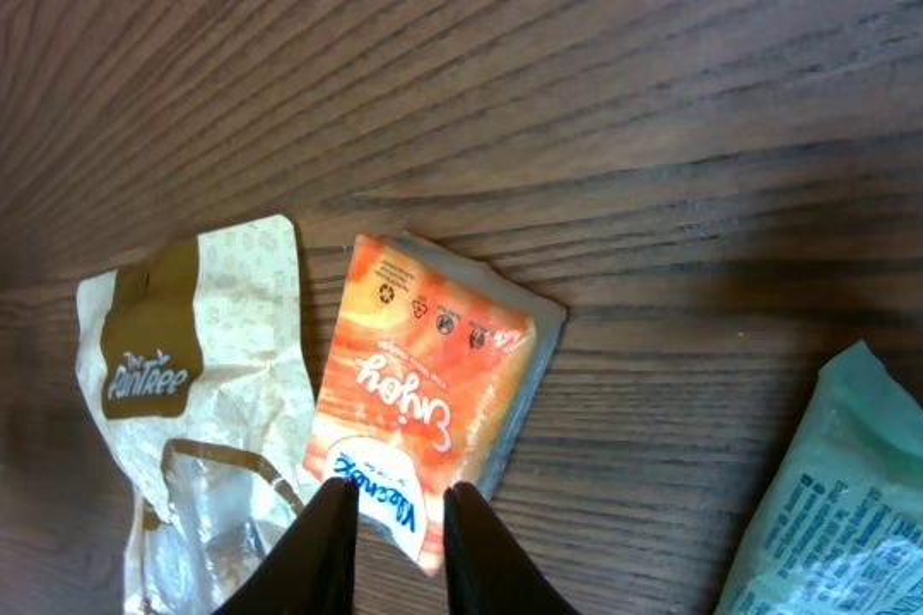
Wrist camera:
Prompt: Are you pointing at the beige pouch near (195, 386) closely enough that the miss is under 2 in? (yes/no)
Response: No

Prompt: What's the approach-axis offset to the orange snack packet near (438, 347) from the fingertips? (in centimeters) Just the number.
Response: 3.8

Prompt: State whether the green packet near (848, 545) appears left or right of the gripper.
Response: right

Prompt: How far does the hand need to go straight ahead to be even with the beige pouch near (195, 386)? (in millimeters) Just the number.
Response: 89

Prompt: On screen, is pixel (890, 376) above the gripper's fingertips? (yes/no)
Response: Yes

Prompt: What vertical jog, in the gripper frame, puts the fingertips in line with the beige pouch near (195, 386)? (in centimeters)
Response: 3.3 down

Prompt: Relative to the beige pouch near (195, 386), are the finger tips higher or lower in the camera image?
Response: Lower

